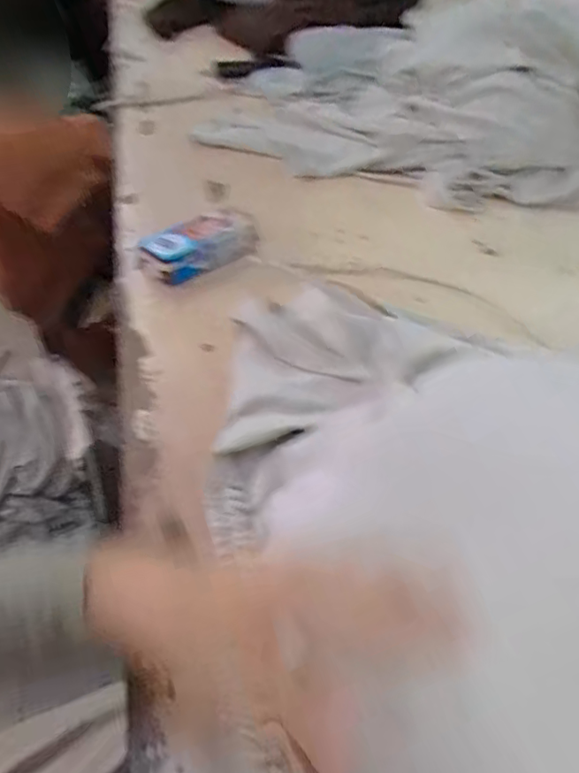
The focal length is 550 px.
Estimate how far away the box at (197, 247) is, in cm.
65.9
